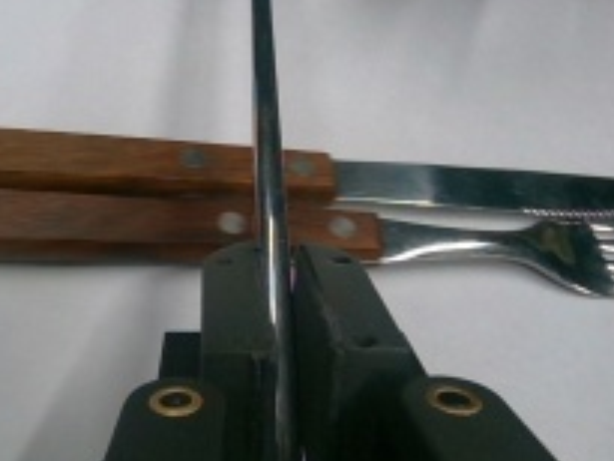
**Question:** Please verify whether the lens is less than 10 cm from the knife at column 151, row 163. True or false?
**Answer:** false

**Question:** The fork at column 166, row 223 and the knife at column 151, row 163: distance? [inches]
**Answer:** 0.7 in

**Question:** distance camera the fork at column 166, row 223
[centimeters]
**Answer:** 14.6 cm

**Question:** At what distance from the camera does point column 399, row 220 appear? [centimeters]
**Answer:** 17.1 cm

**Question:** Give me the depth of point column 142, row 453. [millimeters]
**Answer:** 58 mm

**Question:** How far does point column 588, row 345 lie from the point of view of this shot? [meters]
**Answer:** 0.168 m

